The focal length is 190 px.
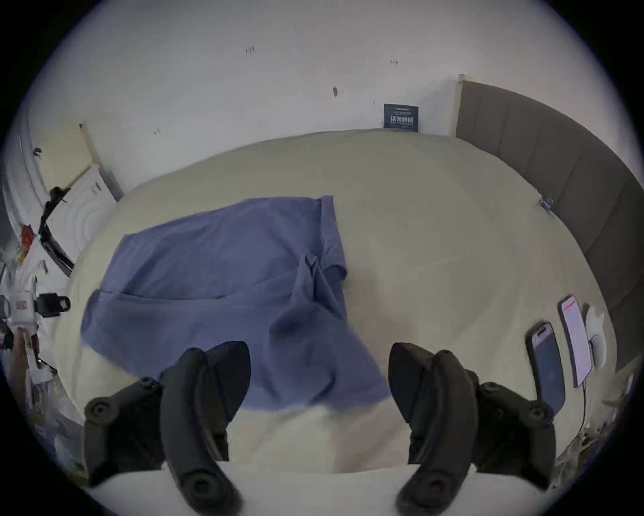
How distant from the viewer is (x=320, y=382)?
147 millimetres

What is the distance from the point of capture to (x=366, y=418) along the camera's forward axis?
0.135m

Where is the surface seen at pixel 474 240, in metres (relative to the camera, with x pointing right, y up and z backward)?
(0.244, 0.029, -0.241)

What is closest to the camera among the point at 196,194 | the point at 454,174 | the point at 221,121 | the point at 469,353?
the point at 469,353

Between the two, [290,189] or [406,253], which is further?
[290,189]

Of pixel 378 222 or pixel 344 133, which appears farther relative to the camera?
pixel 344 133

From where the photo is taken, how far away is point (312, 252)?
233 millimetres

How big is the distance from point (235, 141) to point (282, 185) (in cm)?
64.3

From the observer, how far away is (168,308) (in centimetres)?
22.2

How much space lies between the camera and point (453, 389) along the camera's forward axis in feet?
0.153

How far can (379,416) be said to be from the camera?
134 millimetres

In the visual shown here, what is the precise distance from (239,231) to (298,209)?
97 mm

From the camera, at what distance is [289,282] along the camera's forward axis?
22.9cm

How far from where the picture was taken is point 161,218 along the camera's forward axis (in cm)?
42.4

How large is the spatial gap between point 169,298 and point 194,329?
0.076 m

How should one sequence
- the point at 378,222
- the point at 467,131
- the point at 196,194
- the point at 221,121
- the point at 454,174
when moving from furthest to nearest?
1. the point at 221,121
2. the point at 467,131
3. the point at 196,194
4. the point at 454,174
5. the point at 378,222

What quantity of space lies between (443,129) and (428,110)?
0.137m

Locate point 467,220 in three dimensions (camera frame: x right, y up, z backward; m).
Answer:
(0.256, 0.067, -0.269)

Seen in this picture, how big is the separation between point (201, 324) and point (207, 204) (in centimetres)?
32.3

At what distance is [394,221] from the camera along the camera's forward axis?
0.288m

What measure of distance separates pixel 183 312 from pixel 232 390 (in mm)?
221

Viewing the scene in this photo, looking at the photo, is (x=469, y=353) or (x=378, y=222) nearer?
(x=469, y=353)

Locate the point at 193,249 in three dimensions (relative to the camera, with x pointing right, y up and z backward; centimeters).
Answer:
(-22.4, 1.6, -28.3)
